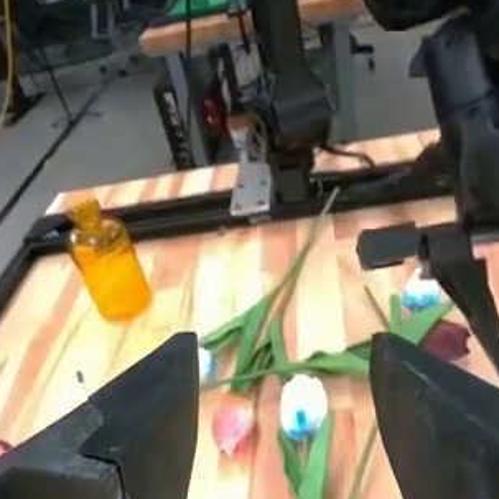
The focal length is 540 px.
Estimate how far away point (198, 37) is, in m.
1.750
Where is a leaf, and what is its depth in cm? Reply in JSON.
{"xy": [313, 485], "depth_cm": 35.8}
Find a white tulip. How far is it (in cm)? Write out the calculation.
Pixel: (305, 402)
Edges: (303, 374), (303, 438)
Apparent size = 438 - 374 = 64 px
Actual size ~ 4.8 cm
Depth = focal length * actual size / apparent size = 540 * 4.8 / 64 = 40.5 cm
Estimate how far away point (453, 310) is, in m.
0.465
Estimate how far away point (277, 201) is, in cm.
67.9
